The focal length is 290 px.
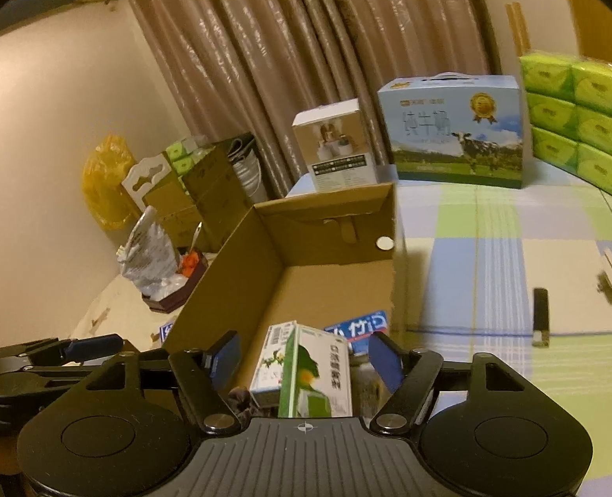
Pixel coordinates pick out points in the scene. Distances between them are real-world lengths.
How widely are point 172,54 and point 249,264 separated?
72.03 inches

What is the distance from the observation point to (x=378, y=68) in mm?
1176

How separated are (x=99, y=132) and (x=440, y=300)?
1827 mm

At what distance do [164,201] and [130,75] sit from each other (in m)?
1.110

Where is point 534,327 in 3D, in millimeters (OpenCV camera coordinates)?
(266, 86, 256)

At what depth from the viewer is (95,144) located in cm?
128.5

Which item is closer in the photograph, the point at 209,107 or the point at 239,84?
the point at 239,84

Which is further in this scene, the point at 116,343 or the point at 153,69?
the point at 153,69

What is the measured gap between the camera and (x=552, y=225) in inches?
14.04

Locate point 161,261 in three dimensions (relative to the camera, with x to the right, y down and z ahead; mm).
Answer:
(-589, 48, 1098)

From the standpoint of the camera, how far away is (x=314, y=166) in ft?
1.925

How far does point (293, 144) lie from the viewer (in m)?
1.605

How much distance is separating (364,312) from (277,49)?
57.52 inches

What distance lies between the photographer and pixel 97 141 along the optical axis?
4.253 ft

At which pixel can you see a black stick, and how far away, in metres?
(540,317), 0.261 metres

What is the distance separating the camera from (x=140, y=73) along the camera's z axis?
1.473 metres

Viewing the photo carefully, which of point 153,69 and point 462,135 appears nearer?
point 462,135

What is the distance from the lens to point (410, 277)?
399 millimetres

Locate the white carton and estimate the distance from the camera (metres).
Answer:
[272,364], 0.289 metres

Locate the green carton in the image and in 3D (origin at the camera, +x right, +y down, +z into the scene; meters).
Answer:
(317,375), at (0.010, 0.109, 0.236)
